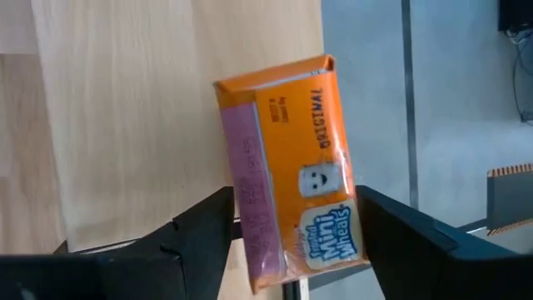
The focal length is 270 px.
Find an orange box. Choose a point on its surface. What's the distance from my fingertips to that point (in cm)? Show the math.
Where the fingertips would meet: pixel (298, 195), depth ~ 10.9 cm
Orange box: pixel (278, 101), depth ~ 8.6 cm
Ahead = object depth - fingertip depth = 8.6 - 10.9 = -2.3 cm
Right of the fingertips ~ -0.8 cm
Down from the fingertips ~ -3.4 cm
Straight-line distance = sqrt(ahead**2 + right**2 + down**2) = sqrt((-2.3)**2 + (-0.8)**2 + (-3.4)**2) = 4.2 cm
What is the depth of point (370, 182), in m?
1.580
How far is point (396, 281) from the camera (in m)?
0.075
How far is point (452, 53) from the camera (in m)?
1.834
